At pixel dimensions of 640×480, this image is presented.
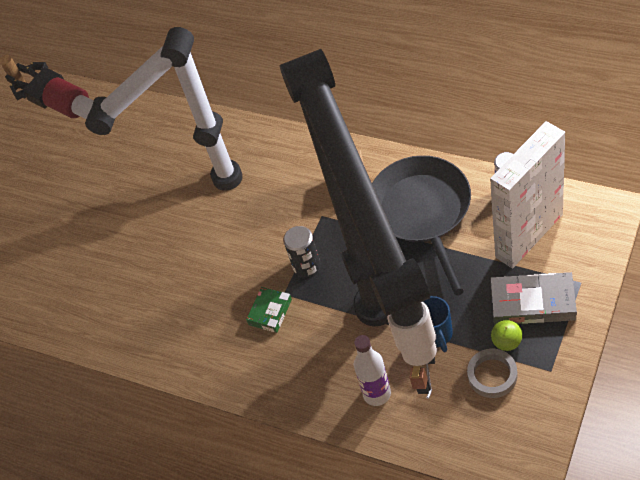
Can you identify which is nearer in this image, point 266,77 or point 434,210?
point 434,210

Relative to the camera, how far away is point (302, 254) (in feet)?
8.042

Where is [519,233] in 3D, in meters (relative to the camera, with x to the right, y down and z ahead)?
(0.428, -0.014, 2.374)

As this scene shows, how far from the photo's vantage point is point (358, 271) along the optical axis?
7.419 ft

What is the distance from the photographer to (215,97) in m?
4.073

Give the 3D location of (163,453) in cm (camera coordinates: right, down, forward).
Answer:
(-46.9, 64.0, 331.6)

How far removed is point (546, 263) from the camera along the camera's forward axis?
8.039ft

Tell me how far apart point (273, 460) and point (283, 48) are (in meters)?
1.640

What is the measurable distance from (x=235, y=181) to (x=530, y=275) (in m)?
0.758

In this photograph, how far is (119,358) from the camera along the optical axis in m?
2.500

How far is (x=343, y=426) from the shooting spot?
231.7 centimetres

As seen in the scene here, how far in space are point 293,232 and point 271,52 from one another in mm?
1829

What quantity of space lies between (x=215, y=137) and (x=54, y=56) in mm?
2023

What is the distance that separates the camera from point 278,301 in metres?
2.480

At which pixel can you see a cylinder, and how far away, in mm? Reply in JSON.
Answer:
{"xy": [11, 67], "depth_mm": 2496}

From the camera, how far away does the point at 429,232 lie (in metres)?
2.541

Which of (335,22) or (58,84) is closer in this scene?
(58,84)

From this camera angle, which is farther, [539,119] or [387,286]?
[539,119]
